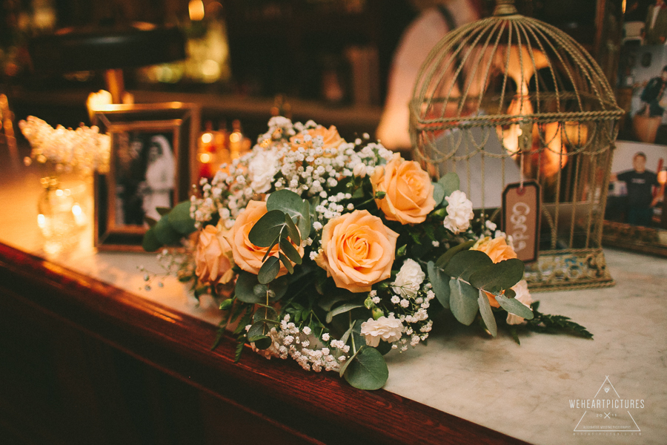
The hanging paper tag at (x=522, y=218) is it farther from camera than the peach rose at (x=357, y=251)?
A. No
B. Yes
B.
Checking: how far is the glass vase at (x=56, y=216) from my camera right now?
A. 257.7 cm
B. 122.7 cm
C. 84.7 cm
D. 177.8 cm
C.
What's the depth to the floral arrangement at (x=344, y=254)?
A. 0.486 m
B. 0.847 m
A.
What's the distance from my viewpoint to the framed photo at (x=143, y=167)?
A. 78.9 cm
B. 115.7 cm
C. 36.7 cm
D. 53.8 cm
A.
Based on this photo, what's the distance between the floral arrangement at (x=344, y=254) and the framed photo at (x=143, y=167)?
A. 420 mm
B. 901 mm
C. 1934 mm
A.
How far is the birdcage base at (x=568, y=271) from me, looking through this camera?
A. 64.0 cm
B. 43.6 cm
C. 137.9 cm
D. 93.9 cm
A.
